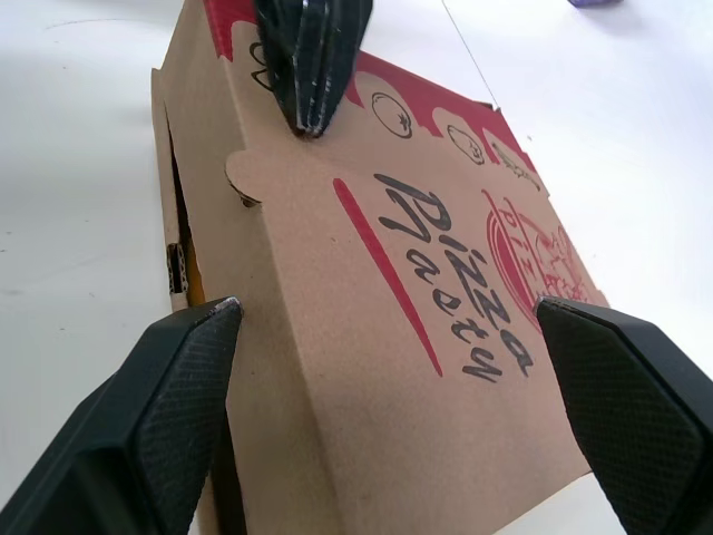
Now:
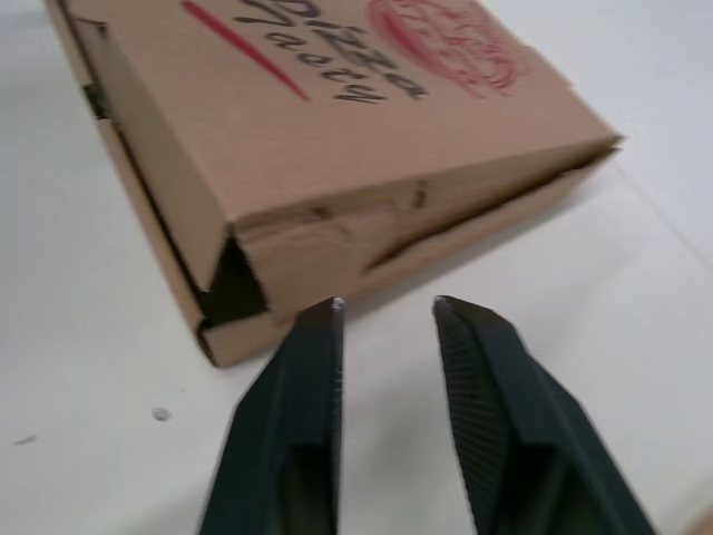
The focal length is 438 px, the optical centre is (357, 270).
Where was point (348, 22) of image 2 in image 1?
[472, 243]
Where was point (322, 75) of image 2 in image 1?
[451, 329]
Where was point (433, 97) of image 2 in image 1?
[537, 371]
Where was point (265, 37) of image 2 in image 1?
[406, 256]
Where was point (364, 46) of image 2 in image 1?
[485, 282]
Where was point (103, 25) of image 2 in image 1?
[247, 203]
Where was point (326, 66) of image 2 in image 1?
[455, 313]
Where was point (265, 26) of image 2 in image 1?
[406, 237]
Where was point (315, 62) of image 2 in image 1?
[446, 307]
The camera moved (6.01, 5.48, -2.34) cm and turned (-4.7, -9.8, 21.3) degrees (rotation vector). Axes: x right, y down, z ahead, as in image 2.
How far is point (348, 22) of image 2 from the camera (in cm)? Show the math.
Match in image 1: (472, 243)
Lens distortion: small
With the camera's turn undone = (472, 243) rotated by (4.7, 9.8, -21.3) degrees = (531, 147)
Disparity in x = 531 - 348 = 183 px
Pixels from centre = 531 - 357 = 174 px
Depth = (focal length * move right - pixels from centre * move ahead) / disparity = (438 * 6.01 - 174 * (-2.34)) / 183 = (2632.38 - (-407.16)) / 183 = 3039.54 / 183 = 16.6 cm
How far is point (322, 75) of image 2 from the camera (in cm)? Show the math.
Match in image 1: (451, 329)
Lens distortion: small
With the camera's turn undone = (451, 329) rotated by (4.7, 9.8, -21.3) degrees = (540, 241)
Disparity in x = 540 - 322 = 218 px
Pixels from centre = 540 - 357 = 183 px
Depth = (focal length * move right - pixels from centre * move ahead) / disparity = (438 * 6.01 - 183 * (-2.34)) / 218 = (2632.38 - (-428.22)) / 218 = 3060.6 / 218 = 14.0 cm
